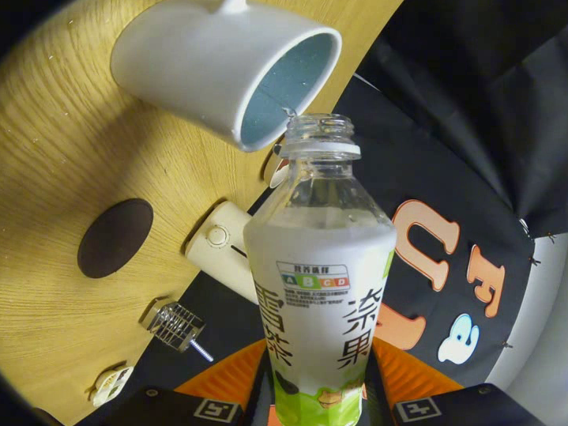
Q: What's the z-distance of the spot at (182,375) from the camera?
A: 52.4 cm
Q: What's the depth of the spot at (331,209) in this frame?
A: 8.1 cm
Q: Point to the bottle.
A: (320,284)
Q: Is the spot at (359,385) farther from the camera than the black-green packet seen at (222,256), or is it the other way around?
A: No black-green packet in view
